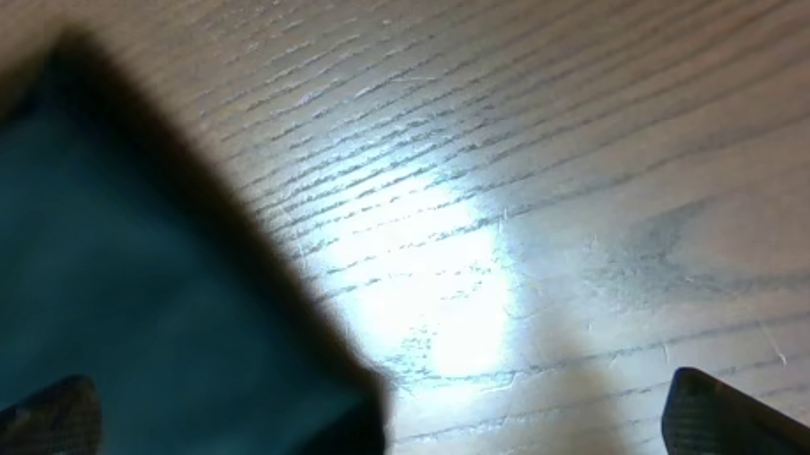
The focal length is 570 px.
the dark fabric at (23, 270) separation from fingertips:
0.183 m.
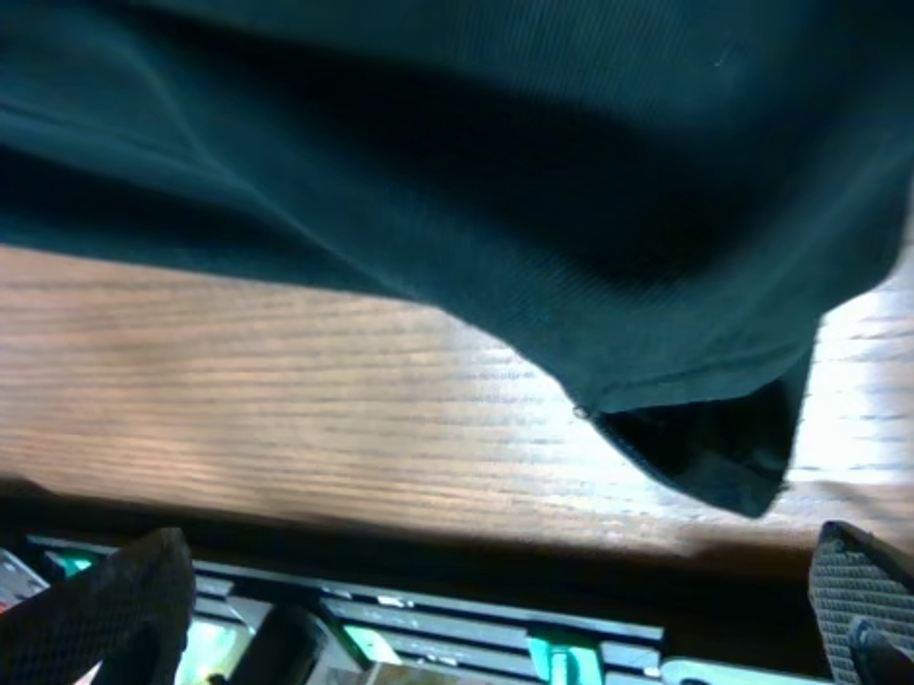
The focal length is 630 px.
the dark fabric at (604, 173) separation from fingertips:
0.068 m.
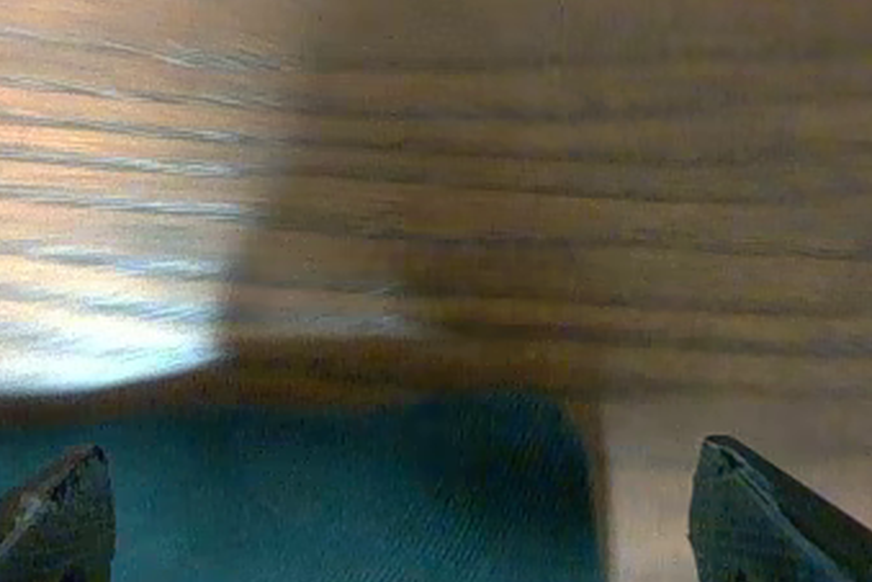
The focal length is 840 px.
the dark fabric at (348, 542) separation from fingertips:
0.029 m.
